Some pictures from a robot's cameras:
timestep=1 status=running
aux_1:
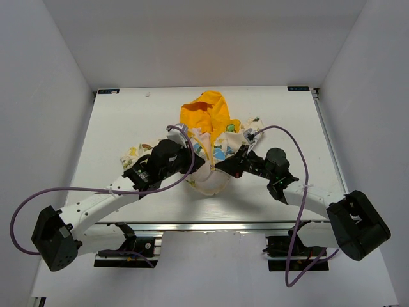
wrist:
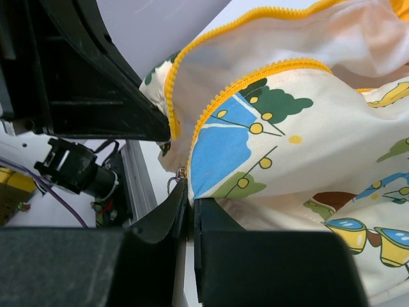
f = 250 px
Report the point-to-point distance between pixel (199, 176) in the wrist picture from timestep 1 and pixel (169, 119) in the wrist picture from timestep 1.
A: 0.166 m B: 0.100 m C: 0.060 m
C
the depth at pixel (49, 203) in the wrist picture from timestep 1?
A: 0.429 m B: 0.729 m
B
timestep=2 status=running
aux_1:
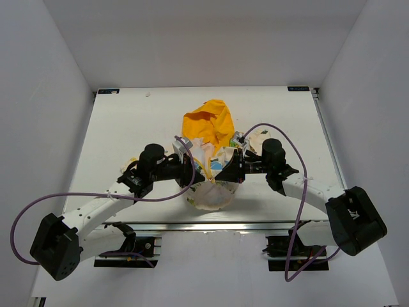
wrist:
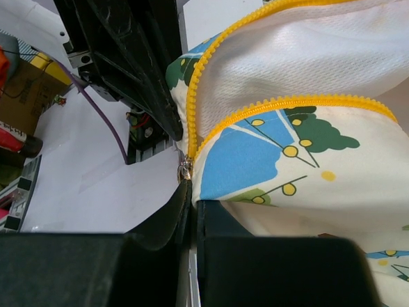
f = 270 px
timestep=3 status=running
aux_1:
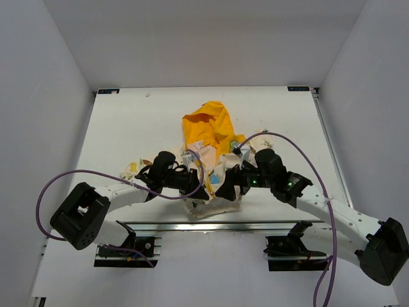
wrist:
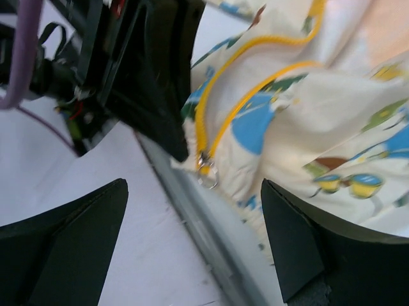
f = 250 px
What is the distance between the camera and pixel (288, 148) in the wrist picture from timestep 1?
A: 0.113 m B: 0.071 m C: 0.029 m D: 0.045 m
A
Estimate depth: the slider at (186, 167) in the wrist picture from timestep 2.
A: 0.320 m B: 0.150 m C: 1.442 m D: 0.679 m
B
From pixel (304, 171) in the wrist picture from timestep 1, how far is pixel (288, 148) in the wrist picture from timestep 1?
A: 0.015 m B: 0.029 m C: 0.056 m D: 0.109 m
A
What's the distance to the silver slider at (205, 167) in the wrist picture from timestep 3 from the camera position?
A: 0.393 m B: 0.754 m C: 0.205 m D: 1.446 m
C
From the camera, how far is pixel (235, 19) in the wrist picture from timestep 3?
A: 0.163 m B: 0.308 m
B
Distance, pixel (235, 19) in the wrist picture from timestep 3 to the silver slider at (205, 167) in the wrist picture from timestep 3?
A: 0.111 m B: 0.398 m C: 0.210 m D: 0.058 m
C
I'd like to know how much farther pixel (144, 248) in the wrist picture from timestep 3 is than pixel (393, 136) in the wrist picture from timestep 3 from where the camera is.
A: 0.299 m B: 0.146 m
B
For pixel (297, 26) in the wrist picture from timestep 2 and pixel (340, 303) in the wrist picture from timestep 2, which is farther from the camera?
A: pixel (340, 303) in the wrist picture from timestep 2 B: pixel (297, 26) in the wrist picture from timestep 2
B
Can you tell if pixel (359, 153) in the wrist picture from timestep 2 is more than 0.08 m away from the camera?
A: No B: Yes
B
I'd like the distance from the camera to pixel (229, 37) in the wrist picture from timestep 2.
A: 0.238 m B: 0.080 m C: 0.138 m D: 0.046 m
C
